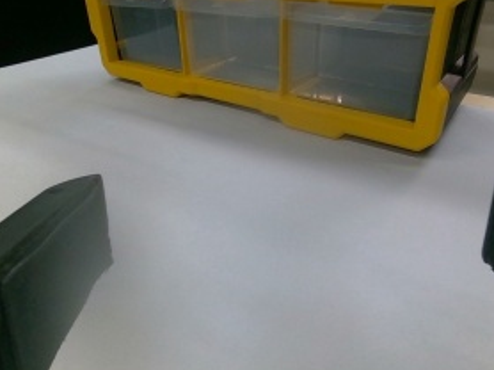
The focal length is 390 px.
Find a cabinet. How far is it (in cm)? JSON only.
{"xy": [285, 40], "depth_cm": 32.4}
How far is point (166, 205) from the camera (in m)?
0.249
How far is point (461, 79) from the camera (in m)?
0.307
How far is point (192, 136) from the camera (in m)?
0.335
